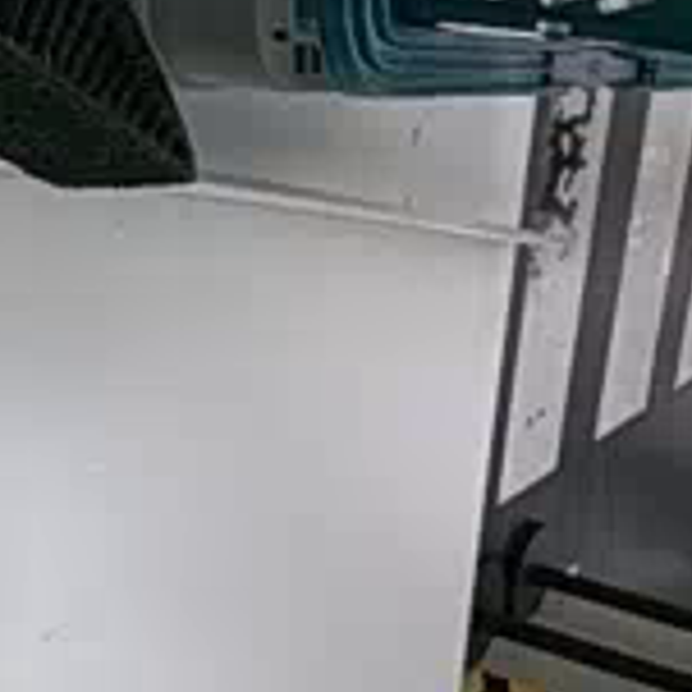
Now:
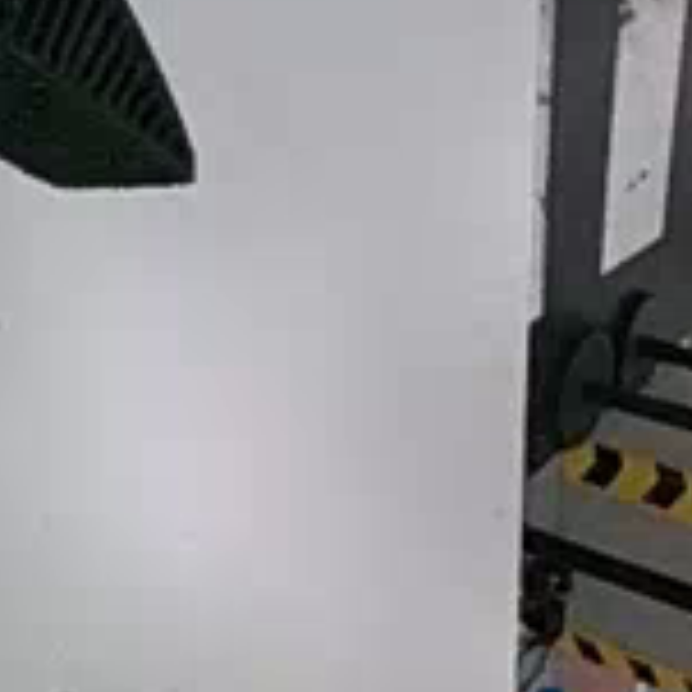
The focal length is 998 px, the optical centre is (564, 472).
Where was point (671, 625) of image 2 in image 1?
out of view
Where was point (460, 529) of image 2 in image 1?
out of view
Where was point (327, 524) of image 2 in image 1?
out of view
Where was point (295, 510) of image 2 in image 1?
out of view
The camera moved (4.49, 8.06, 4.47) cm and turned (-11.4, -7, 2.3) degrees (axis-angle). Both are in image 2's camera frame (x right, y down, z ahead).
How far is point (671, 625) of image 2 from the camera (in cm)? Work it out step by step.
In image 1: out of view, so can't triangulate
Depth ≈ 288.2 cm
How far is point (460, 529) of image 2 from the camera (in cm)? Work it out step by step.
In image 1: out of view, so can't triangulate
Depth ≈ 69.0 cm
